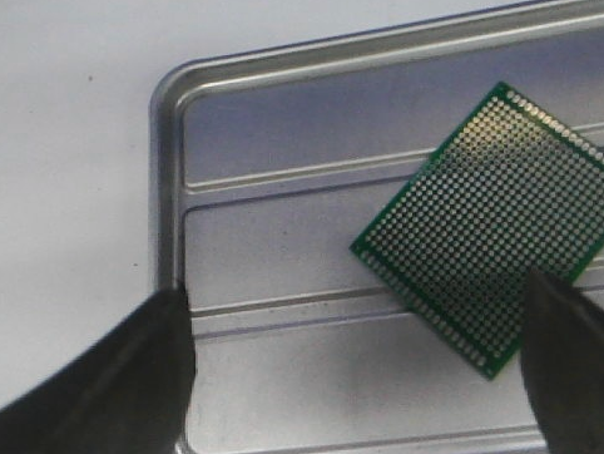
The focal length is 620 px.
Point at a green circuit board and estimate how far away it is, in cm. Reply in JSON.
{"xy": [499, 225], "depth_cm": 20.4}
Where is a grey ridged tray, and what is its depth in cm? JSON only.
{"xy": [275, 72], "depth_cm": 23.6}
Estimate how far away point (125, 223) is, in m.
0.227
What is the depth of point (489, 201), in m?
0.207
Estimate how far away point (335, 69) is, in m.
0.234
